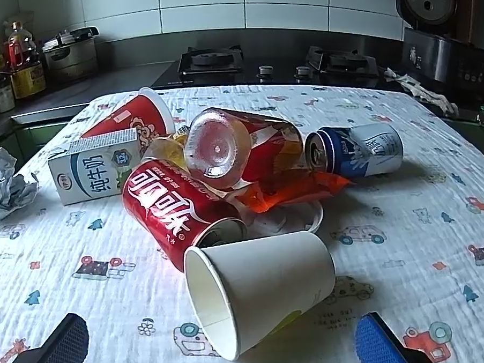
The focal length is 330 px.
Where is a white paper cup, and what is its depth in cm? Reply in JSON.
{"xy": [258, 288], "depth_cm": 18.1}
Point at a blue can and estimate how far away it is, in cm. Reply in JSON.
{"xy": [354, 151], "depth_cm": 32.8}
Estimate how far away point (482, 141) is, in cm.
74.8
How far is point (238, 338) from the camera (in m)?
0.172
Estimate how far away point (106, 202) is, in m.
0.365
